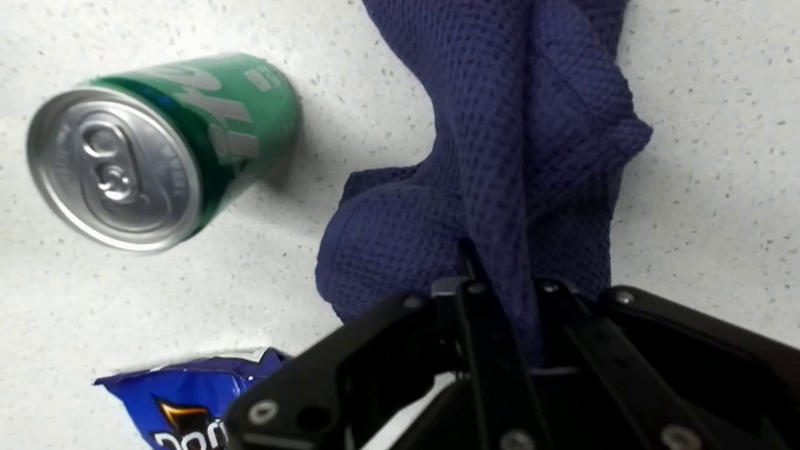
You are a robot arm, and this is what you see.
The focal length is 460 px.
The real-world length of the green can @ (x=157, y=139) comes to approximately 10.6cm.
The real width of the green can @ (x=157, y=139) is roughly 5.7cm.
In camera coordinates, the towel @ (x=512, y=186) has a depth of 13.0cm.
